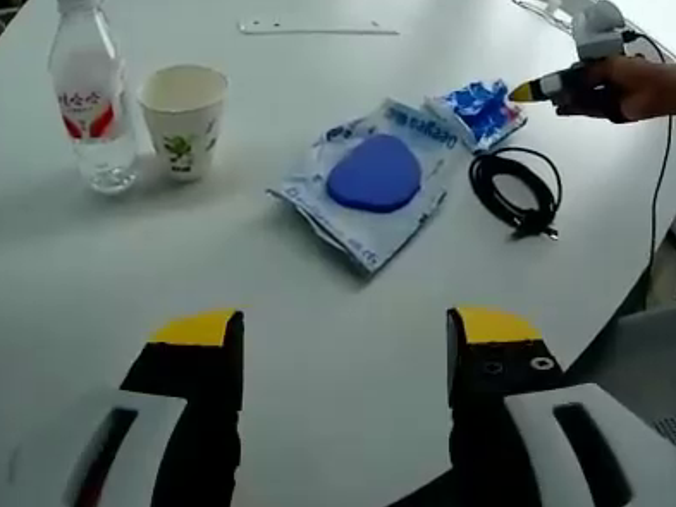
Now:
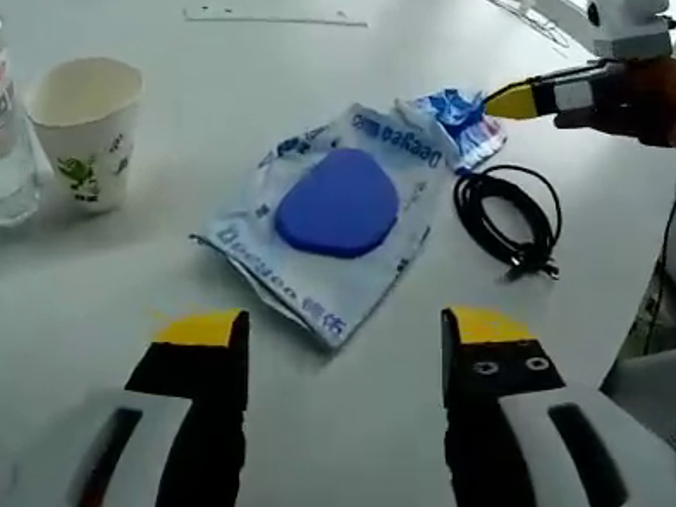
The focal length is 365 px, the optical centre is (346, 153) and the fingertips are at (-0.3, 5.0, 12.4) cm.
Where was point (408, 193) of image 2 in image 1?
[430, 167]
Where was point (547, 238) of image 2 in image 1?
[550, 205]
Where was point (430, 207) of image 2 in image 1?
[447, 177]
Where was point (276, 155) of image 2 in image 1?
[325, 139]
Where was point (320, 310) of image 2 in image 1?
[360, 246]
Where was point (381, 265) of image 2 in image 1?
[406, 218]
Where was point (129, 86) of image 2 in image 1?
[218, 86]
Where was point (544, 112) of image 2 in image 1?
[538, 98]
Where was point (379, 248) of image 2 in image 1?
[405, 207]
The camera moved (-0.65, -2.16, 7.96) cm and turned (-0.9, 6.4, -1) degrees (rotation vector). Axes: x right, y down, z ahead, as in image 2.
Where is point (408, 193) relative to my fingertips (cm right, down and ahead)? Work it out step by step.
Match in image 1: (430, 167)
Lens distortion: small
Without the rotation = (430, 167) rotated by (0.9, -6.4, 1) degrees = (388, 162)
Shift in y = 162 - 193 = -31 px
Pixels from centre = 162 - 153 = 9 px
Depth = (focal length × move down - pixels from centre × move ahead) / shift = (365 × (-2.16) - 9 × 7.96) / (-31) = (-788.4 - 71.64) / (-31) = -860.04 / (-31) = 27.7 cm
Right of the camera = (x - centre x) × depth / focal length = (408 - 346) × 27.7 / 365 = 4.7 cm
Down from the camera = (y - centre y) × depth / focal length = (193 - 153) × 27.7 / 365 = 3.0 cm
Offset = (right, down, depth) - fingertips = (4.7, 3.0, 27.7) - (-0.3, 5.0, 12.4) = (5.0, -2.0, 15.3) cm
Is that point where the fingertips would close? no
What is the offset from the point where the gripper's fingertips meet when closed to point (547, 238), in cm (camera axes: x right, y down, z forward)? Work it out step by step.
Match in image 1: (550, 205)
Lens distortion: large, but it has little effect on this depth
Without the rotation = (550, 205) rotated by (0.9, -6.4, 1) degrees = (498, 200)
Shift in x = 498 - 547 = -49 px
Pixels from centre = 498 - 346 = 152 px
Depth = (focal length × move right - pixels from centre × move ahead) / shift = (365 × (-0.65) - 152 × 7.96) / (-49) = (-237.25 - 1209.92) / (-49) = -1447.17 / (-49) = 29.5 cm
Right of the camera ≈ 18.7 cm
Down from the camera ≈ 7.8 cm
Offset = (right, down, depth) - fingertips = (18.7, 7.8, 29.5) - (-0.3, 5.0, 12.4) = (19.0, 2.8, 17.1) cm
Is that point where the fingertips would close? no
